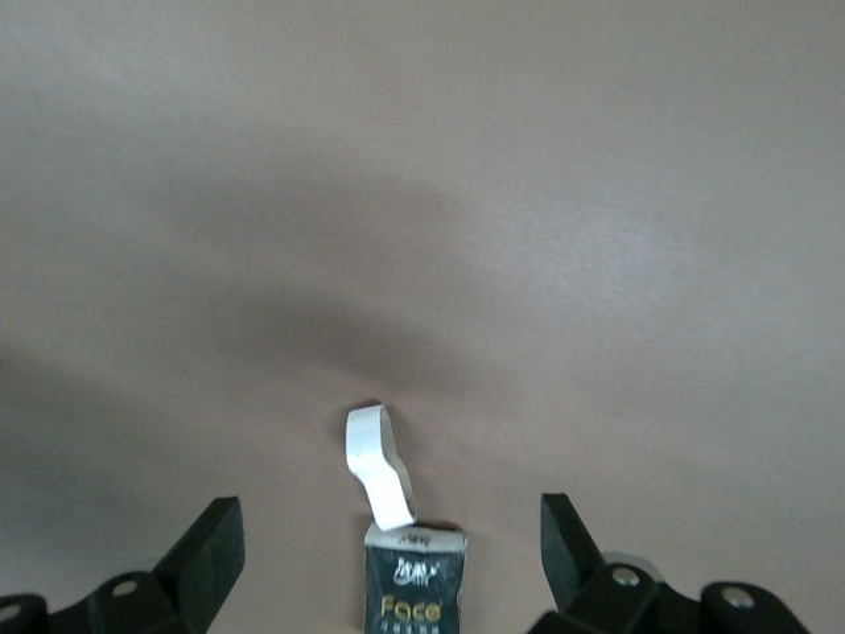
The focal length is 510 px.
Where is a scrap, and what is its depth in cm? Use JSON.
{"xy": [376, 465], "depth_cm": 25.1}
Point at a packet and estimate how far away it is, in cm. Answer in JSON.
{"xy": [413, 581], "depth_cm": 26.2}
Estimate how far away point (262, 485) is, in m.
0.284
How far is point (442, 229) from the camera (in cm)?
25.6
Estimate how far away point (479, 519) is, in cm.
28.4
